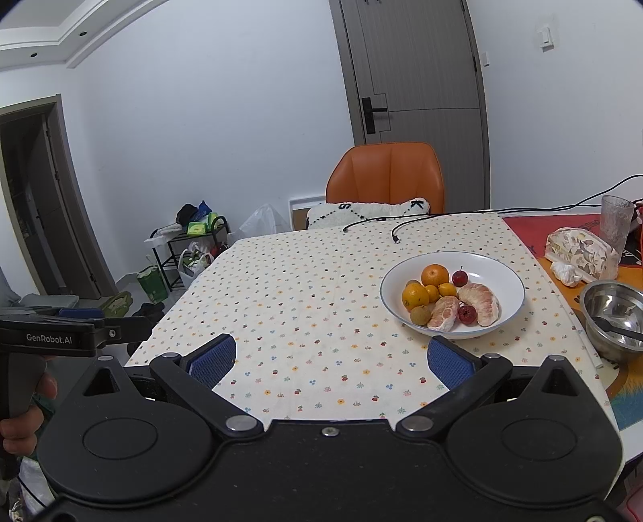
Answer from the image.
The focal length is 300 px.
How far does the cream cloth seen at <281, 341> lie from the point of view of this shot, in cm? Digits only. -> 41.1
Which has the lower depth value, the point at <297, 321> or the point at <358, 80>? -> point at <297, 321>
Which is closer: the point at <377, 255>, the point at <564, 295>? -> point at <564, 295>
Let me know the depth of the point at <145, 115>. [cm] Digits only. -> 179.5
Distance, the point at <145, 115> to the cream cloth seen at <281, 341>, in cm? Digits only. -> 232.5
